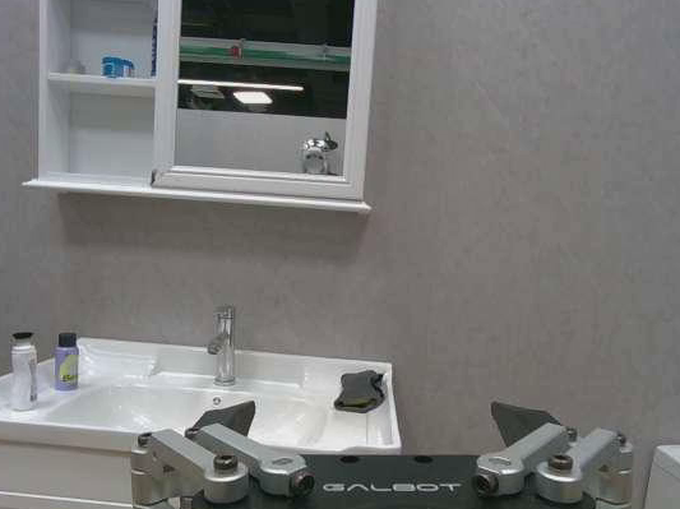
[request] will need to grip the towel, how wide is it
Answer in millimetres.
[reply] About 96 mm.
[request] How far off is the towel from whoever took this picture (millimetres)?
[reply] About 1100 mm.
